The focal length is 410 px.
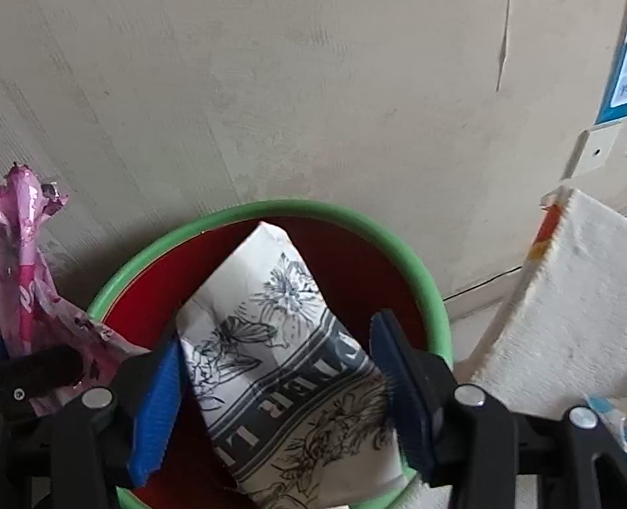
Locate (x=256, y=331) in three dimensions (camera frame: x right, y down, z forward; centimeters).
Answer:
(-1.7, 2.3, 11.8)

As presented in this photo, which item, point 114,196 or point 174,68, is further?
point 114,196

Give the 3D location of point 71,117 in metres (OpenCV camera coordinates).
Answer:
(-0.170, -0.094, 0.236)

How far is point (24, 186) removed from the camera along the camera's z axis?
0.14m

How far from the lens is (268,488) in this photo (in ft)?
0.34

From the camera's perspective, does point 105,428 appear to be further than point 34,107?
No

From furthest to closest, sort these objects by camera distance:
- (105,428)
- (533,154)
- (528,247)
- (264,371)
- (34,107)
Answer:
(528,247), (533,154), (34,107), (264,371), (105,428)

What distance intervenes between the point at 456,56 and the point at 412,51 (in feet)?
0.15

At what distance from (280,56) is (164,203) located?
159 millimetres

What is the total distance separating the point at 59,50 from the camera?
0.639 ft

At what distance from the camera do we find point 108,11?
188mm

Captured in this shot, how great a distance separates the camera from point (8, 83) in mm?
195

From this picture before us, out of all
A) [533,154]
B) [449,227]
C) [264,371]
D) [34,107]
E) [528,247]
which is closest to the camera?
[264,371]

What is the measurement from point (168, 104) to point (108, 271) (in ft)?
0.66

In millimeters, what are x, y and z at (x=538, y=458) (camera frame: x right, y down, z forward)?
(48, 44, 69)

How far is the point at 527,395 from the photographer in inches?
8.66

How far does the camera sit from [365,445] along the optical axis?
0.327ft

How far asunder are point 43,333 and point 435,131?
343 mm

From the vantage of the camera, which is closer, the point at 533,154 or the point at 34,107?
the point at 34,107

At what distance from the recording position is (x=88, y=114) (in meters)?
0.24

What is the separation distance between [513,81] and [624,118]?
10.78 inches

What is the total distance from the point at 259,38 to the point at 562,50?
301mm

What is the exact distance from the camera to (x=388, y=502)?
0.599 feet
